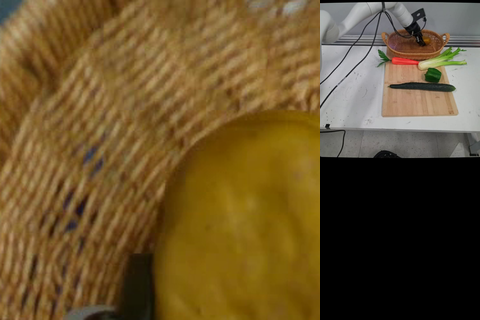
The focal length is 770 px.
Does the yellow potato @ column 272, row 259 or the spot at column 80, row 264 sit farther from the camera? The spot at column 80, row 264
How far away does the spot at column 260, row 242 sit from the point where this was shot, in centimetres? 15.3cm
Estimate the true distance between the yellow potato @ column 272, row 259 and the spot at column 260, row 242. Use centimetres. 0.4cm
